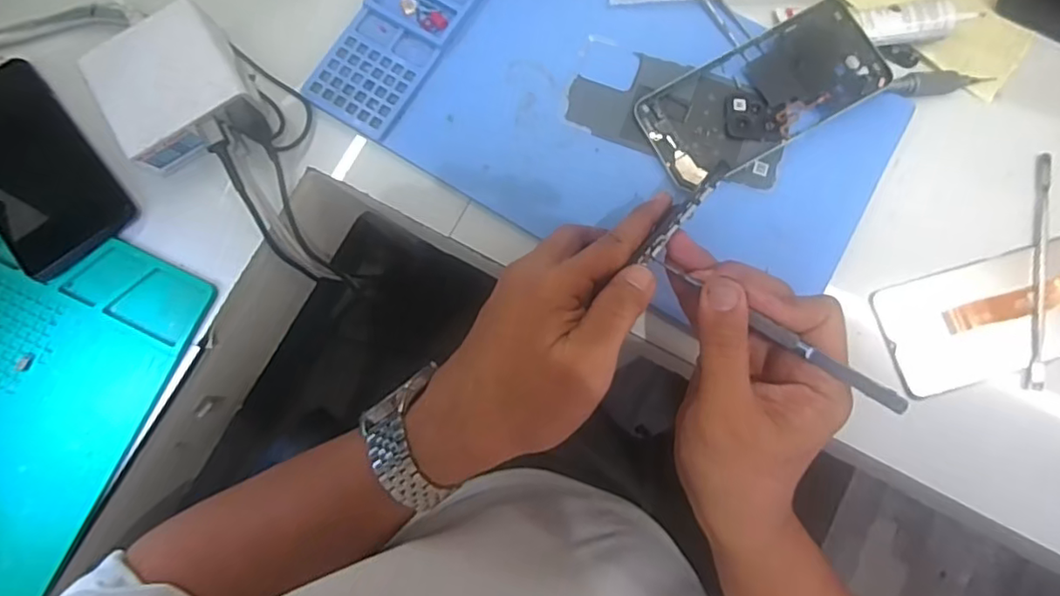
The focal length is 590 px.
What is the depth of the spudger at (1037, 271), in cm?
39.3
